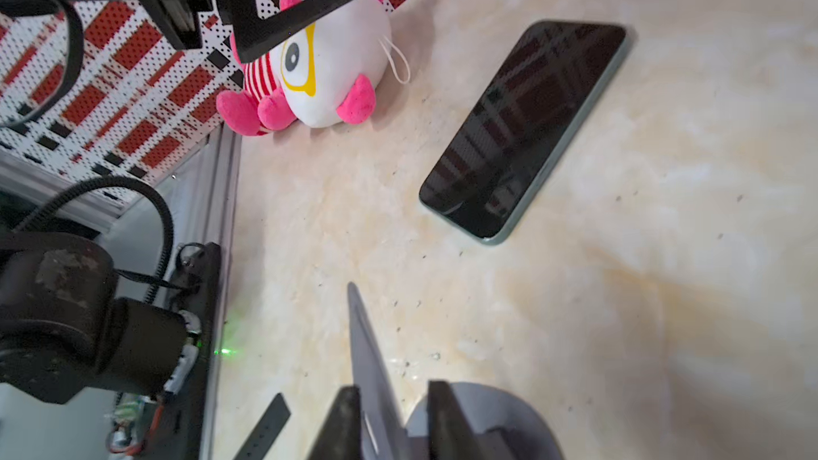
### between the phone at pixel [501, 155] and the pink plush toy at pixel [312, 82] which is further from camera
pink plush toy

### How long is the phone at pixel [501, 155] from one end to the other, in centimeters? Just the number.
14.6

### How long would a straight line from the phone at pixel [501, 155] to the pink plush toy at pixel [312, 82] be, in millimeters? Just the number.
165

